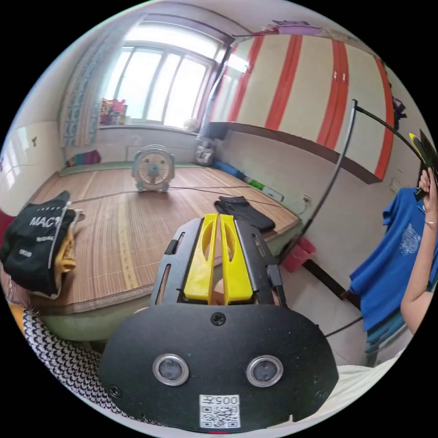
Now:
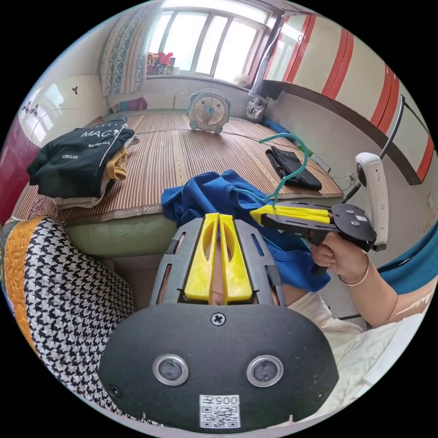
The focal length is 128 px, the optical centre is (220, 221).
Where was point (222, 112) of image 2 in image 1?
[167, 168]
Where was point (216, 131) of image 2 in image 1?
[163, 189]
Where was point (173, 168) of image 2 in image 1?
[118, 249]
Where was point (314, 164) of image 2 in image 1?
[266, 197]
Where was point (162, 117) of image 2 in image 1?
[112, 175]
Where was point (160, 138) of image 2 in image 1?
[106, 208]
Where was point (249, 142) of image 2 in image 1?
[197, 194]
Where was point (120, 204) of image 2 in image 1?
[76, 296]
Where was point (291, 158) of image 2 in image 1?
[240, 203]
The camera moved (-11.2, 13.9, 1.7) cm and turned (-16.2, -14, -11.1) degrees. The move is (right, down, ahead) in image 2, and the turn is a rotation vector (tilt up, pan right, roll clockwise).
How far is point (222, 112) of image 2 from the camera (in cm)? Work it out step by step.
Same point in image 1: (167, 168)
Lens distortion: too large to triangulate
Depth ≈ 77.2 cm
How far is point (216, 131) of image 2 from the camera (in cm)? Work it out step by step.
Same point in image 1: (163, 189)
Lens distortion: too large to triangulate
Depth ≈ 85.9 cm
